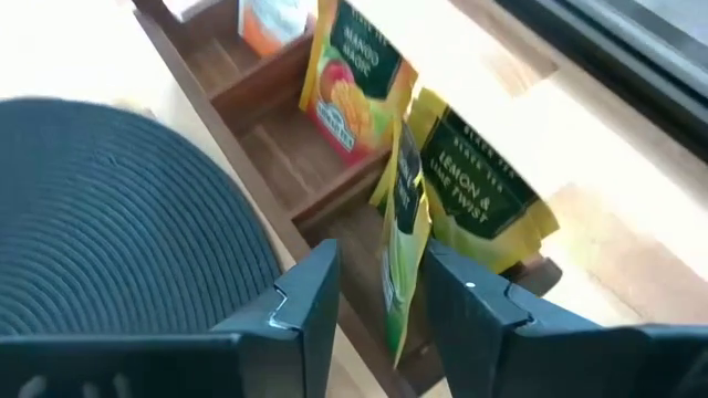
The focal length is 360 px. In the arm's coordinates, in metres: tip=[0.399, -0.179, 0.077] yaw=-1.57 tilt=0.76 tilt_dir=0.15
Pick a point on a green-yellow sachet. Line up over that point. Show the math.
Green-yellow sachet: at (404, 243)
Spot straight below the gripper: (388, 266)
Offset right in the image ≈ 0.005 m
Offset up in the image ≈ 0.006 m
Image right, in the arm's axes = (cos(yaw), sin(yaw)) = (cos(-1.57), sin(-1.57)) = (0.001, -1.000)
Image up, in the arm's axes = (-sin(yaw), cos(yaw)) = (1.000, 0.001)
Move = offset right · image right + offset up · image up = 0.005 · (0.001, -1.000) + 0.006 · (1.000, 0.001) = (0.006, -0.005) m
New position = tip + move = (0.399, -0.179) + (0.006, -0.005) = (0.405, -0.184) m
Distance to move = √(0.006² + (-0.005)²) = 0.008 m
Lined up already (within 0.02 m)? 0.008 < 0.02, so yes
